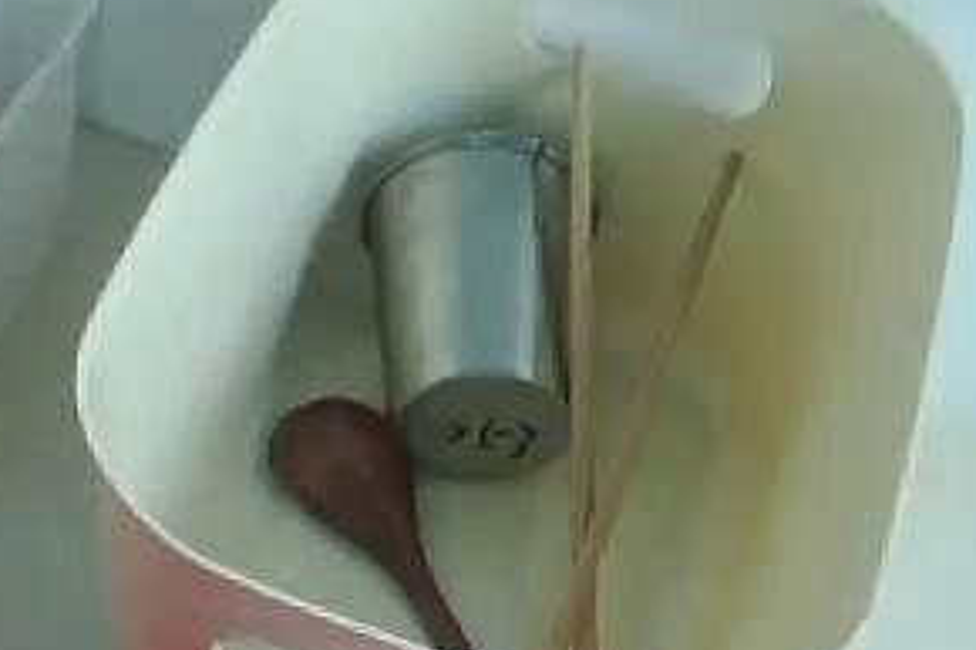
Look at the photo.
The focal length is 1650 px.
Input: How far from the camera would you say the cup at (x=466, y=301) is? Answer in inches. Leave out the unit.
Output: 18.9
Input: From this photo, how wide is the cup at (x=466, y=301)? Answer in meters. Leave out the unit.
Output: 0.055
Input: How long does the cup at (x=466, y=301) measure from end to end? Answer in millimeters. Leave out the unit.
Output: 105
